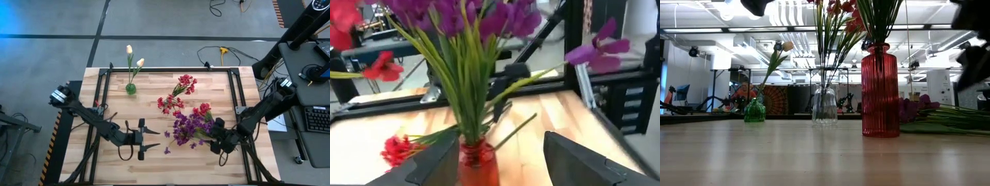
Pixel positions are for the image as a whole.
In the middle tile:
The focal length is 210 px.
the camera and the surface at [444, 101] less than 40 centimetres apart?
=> no
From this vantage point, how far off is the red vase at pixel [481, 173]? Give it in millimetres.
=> roughly 244 millimetres
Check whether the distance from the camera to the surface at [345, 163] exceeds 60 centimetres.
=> no
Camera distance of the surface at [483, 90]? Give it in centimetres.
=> roughly 21.4 centimetres
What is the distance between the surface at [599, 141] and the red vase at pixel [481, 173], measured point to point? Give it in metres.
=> roughly 0.280 metres
